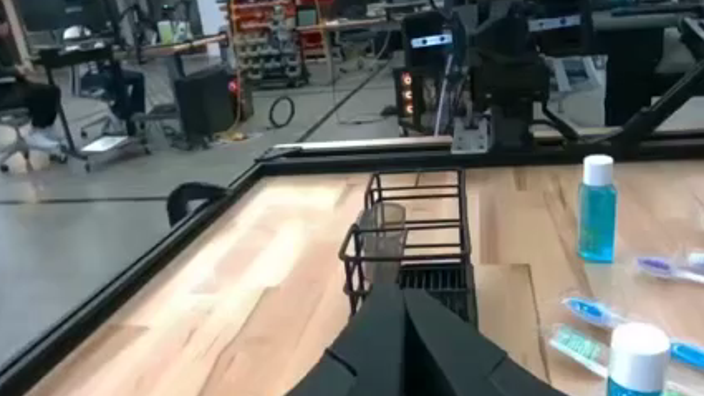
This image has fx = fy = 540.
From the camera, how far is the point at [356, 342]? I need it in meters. 0.079 m
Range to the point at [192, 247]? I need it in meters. 0.657 m
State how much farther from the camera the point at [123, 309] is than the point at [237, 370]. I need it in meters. 0.110 m
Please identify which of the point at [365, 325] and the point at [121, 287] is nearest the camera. the point at [365, 325]
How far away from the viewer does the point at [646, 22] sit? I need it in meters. 1.240 m
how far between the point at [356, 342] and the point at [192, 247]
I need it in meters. 0.612 m
